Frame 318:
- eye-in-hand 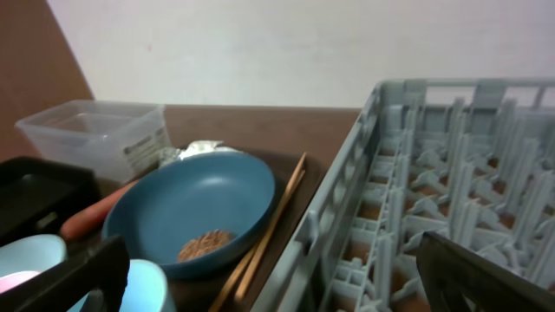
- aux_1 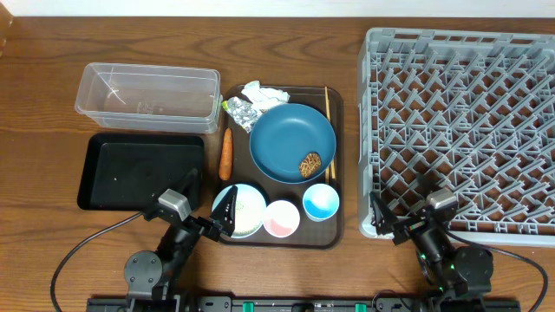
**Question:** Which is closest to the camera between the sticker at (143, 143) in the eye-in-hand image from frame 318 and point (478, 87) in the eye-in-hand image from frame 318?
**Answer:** point (478, 87) in the eye-in-hand image from frame 318

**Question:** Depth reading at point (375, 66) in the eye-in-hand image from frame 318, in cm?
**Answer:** 55.0

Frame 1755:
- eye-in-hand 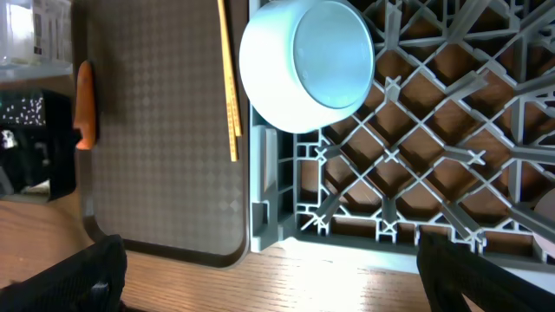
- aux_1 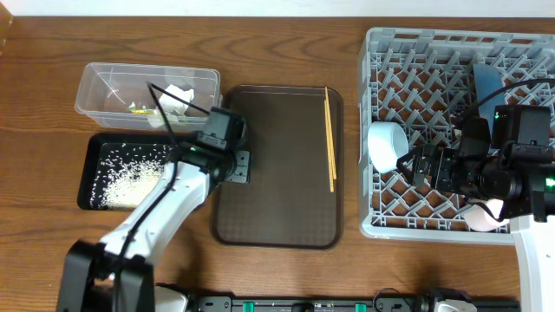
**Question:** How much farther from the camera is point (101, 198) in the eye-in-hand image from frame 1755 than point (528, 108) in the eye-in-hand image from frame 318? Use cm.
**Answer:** 7.4

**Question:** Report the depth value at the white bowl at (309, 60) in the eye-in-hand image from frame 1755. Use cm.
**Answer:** 19.9

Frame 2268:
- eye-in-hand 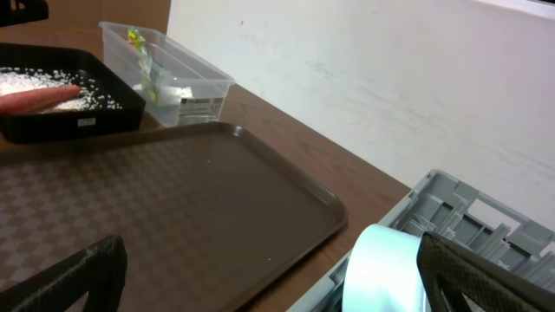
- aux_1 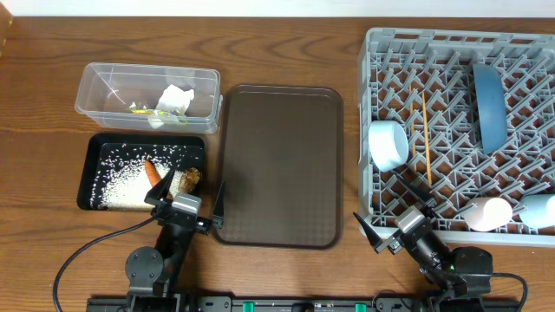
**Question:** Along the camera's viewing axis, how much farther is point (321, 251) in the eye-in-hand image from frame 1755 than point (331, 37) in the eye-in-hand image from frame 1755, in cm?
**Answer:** 8.8

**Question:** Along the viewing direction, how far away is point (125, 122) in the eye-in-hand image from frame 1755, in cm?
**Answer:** 41.7

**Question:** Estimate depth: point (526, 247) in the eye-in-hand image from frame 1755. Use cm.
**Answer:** 25.1

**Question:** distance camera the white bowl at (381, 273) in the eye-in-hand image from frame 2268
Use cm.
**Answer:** 19.1

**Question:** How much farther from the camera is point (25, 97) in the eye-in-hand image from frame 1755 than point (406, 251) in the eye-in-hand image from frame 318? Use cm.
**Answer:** 22.1

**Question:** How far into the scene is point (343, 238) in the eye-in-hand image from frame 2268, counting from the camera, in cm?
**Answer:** 38.9

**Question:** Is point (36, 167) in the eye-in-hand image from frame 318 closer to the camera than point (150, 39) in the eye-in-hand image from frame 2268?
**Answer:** Yes.

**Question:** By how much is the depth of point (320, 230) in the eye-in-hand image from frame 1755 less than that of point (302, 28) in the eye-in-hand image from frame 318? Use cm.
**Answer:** 26.3

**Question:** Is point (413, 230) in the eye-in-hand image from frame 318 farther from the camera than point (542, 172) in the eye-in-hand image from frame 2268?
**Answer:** No.

